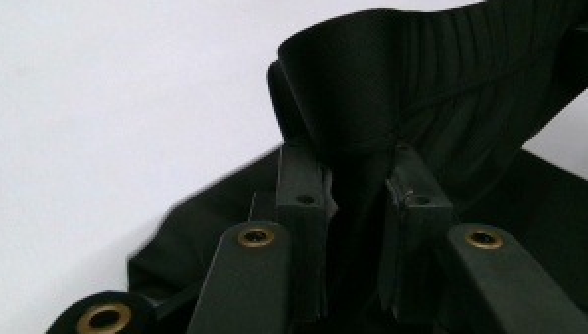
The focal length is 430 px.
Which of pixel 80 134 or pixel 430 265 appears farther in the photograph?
pixel 80 134

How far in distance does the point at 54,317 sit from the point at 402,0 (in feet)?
1.144

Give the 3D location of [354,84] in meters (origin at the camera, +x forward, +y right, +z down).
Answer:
(0.093, 0.013, -0.018)

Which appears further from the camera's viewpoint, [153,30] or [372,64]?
[153,30]

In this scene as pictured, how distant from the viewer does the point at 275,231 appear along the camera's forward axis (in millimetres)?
77

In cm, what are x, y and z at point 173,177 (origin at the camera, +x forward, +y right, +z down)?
(20.2, -5.5, 0.5)

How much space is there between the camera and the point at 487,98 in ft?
0.527

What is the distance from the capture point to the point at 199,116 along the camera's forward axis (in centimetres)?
23.3

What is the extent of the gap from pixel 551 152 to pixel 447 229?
9.03 inches

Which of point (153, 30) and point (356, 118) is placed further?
point (153, 30)

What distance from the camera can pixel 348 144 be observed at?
97mm

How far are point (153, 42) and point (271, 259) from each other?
0.238 m

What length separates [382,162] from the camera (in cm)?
9.9

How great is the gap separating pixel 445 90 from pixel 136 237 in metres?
0.133

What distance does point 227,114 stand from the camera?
0.238 m

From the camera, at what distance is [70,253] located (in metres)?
0.169

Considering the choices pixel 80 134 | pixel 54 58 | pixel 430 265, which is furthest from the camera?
pixel 54 58

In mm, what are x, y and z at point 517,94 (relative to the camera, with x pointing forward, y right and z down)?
(167, 89, -29)

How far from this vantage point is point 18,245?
0.552 ft

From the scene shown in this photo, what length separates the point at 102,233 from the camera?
0.177 meters

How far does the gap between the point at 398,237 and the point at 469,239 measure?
1.4 centimetres

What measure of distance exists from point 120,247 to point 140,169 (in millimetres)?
42

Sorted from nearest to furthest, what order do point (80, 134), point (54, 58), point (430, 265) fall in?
point (430, 265) < point (80, 134) < point (54, 58)
